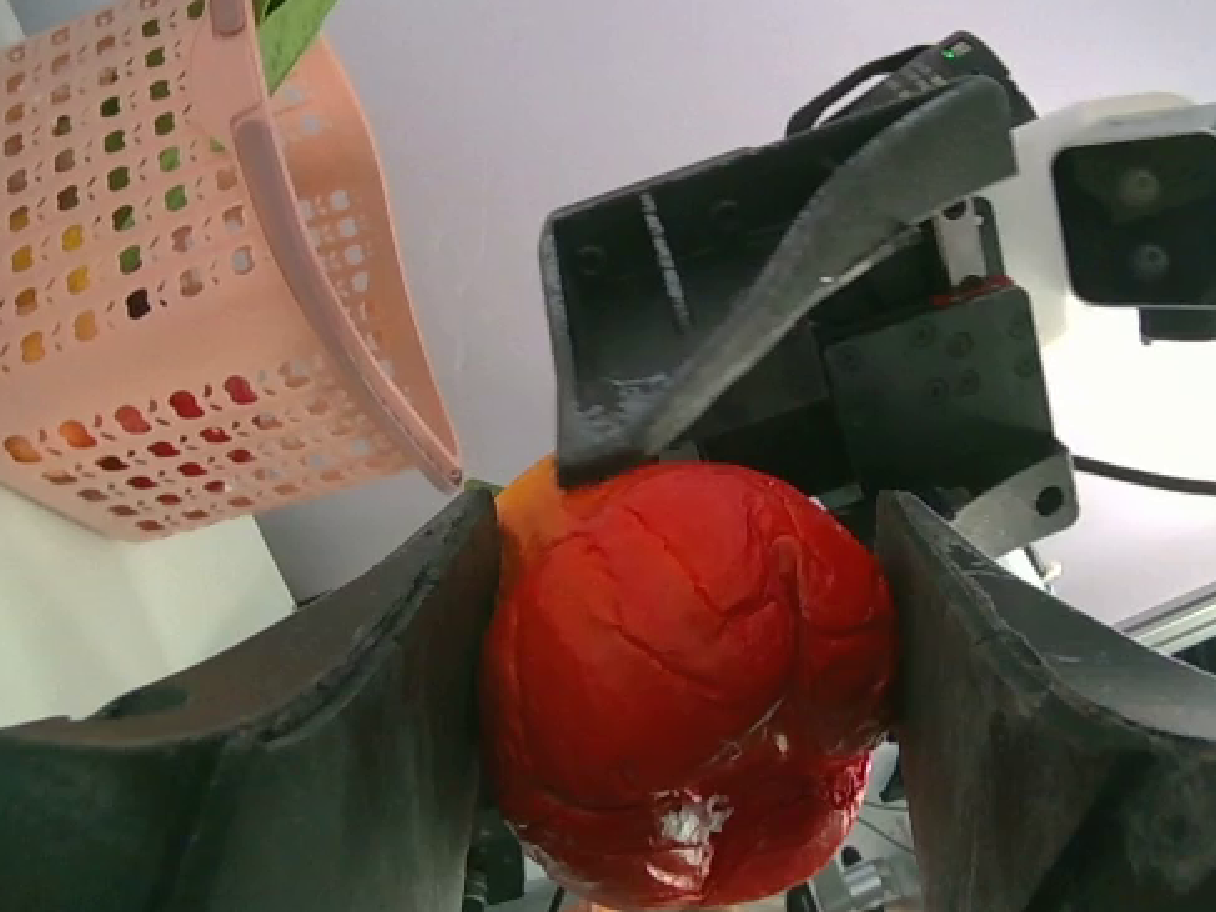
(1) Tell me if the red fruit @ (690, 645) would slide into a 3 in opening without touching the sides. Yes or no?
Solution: Yes.
